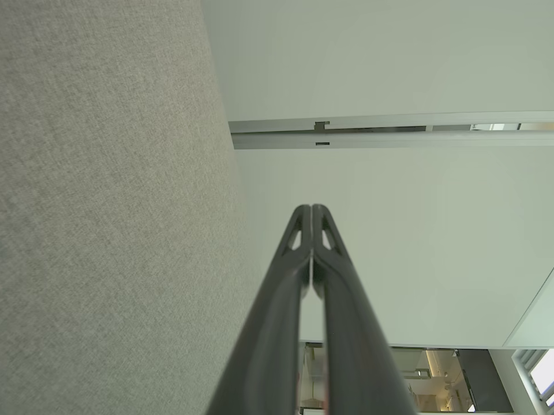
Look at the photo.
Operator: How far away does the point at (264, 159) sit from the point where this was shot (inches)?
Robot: It's roughly 29.1 inches from the lens.
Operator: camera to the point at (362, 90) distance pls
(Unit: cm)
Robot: Somewhere near 58.5 centimeters.
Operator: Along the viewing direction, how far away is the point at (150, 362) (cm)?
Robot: Looks like 22.1 centimeters.
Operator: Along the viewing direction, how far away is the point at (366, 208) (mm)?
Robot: Estimated at 754 millimeters.
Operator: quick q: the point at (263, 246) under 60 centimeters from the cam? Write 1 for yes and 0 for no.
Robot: 0
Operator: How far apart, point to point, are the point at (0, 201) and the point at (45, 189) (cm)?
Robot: Roughly 2.0 centimeters in a straight line.
